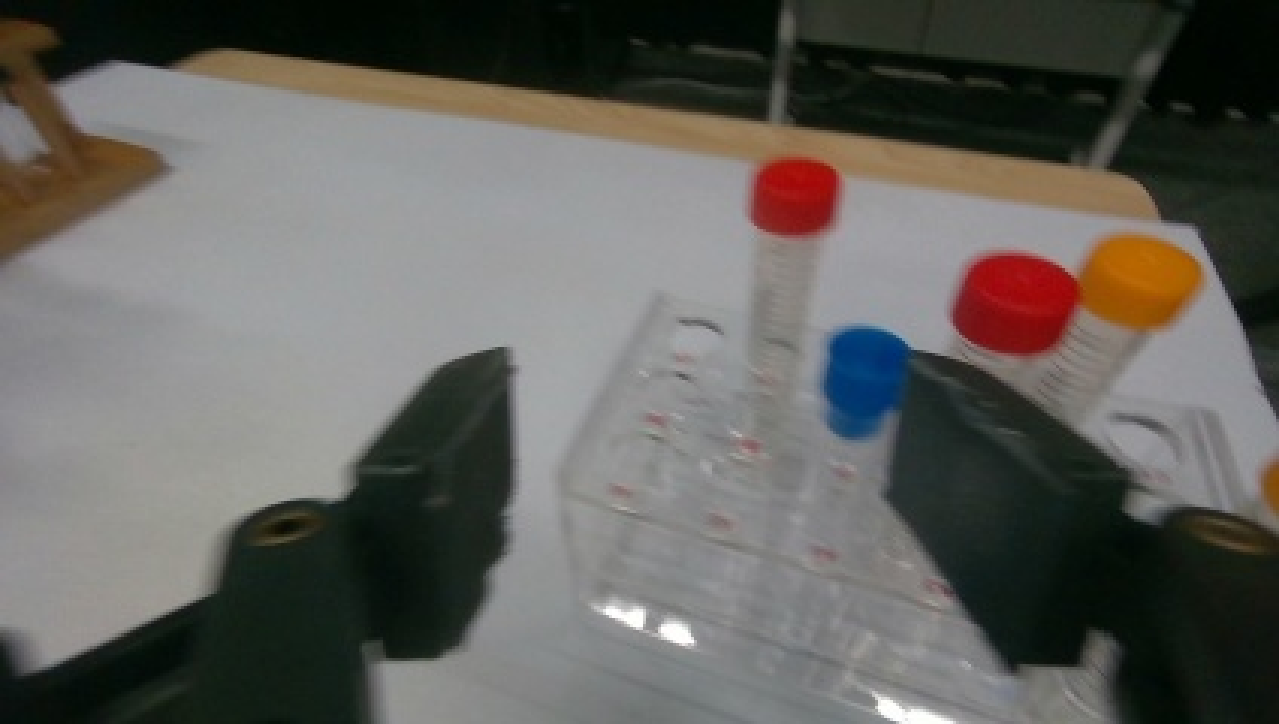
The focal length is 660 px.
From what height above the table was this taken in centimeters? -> about 20.4 centimeters
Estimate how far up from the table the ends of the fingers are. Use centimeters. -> about 12.0 centimeters
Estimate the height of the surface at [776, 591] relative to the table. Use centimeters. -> about 2.5 centimeters
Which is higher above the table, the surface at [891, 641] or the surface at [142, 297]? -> the surface at [891, 641]
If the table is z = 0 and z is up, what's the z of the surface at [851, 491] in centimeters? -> about 6.7 centimeters
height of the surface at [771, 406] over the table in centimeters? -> about 6.9 centimeters
